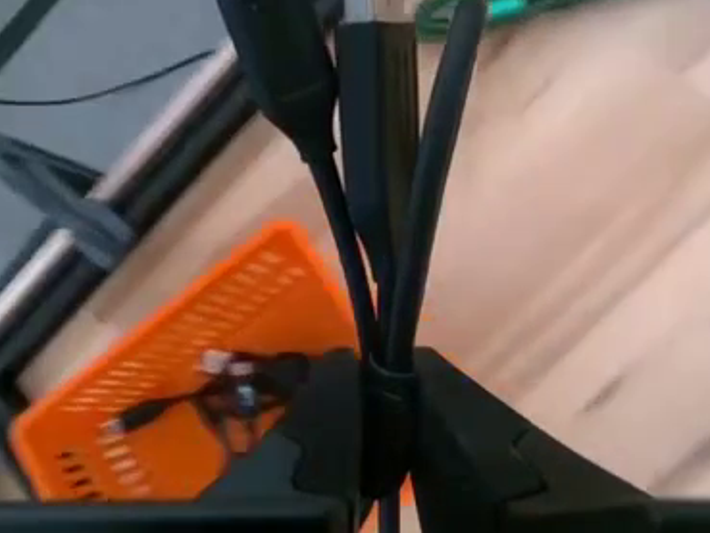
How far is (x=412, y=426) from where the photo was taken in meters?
0.092

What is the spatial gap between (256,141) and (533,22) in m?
0.139

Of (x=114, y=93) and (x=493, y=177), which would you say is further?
(x=114, y=93)

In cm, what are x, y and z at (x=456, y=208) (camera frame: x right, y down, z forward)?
(4.5, -2.6, 28.1)

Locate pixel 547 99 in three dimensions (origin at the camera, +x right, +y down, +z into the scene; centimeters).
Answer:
(8.4, -7.3, 27.7)

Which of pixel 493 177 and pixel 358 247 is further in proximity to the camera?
pixel 493 177

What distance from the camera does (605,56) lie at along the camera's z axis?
273 mm

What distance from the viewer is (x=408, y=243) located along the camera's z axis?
9.4 cm

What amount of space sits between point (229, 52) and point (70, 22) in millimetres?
1251

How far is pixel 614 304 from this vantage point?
0.262m

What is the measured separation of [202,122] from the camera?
295 mm

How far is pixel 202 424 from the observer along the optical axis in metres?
0.289

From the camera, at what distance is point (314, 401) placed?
8.3 cm

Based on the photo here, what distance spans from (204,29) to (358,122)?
4.205ft

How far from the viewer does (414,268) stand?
95 mm

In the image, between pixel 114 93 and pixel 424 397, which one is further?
pixel 114 93

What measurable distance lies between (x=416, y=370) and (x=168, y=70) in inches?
51.23
